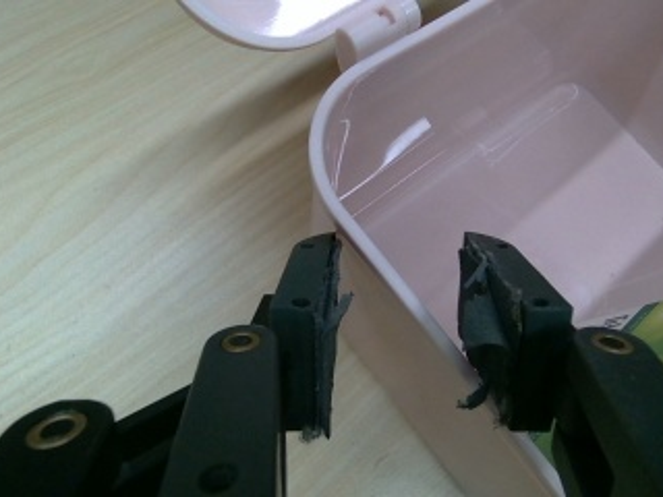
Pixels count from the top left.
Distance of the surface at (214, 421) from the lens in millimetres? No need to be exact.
Approx. 55 mm
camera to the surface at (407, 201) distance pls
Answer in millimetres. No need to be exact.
Approx. 229 mm
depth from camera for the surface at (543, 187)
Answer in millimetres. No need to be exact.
Approx. 239 mm
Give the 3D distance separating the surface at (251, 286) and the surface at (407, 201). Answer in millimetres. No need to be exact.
Approx. 88 mm
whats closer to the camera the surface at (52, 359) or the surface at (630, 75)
The surface at (52, 359)
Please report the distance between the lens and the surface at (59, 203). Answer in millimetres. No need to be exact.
Approx. 217 mm
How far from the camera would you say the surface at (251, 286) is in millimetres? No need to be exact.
Approx. 213 mm
